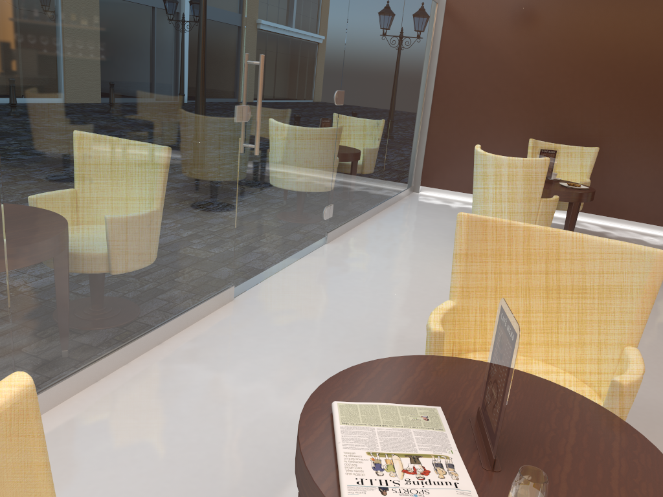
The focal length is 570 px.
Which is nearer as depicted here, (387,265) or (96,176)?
(96,176)

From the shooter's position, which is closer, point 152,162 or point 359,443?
point 359,443

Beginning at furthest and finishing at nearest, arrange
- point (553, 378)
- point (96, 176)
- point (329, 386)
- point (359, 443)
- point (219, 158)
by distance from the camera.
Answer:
point (219, 158), point (96, 176), point (553, 378), point (329, 386), point (359, 443)

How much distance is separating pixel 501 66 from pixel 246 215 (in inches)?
199

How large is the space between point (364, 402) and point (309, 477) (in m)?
0.28

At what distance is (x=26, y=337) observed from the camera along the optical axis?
2260mm

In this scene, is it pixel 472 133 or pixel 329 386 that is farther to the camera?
pixel 472 133

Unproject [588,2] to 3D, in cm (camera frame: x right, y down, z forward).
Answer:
(308, -295, 688)

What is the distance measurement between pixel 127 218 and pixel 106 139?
1.30ft

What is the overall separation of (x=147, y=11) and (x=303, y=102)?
180cm

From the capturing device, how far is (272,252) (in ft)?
13.9

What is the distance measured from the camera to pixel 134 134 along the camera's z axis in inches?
103

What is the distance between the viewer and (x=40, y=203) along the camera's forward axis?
220 cm

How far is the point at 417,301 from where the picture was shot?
4.08m

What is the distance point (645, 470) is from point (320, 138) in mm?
3711

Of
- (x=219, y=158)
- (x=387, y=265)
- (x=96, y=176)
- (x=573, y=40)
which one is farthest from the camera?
(x=573, y=40)

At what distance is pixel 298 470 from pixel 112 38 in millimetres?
1946

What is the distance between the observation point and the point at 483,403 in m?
1.40

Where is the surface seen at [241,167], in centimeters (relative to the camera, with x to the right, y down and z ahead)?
(-56, -50, 356)

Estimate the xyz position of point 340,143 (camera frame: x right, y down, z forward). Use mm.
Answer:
(78, -929, 5100)

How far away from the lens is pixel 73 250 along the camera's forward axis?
2402 mm

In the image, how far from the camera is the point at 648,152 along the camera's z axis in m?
6.94

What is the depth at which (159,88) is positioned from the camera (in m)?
2.71
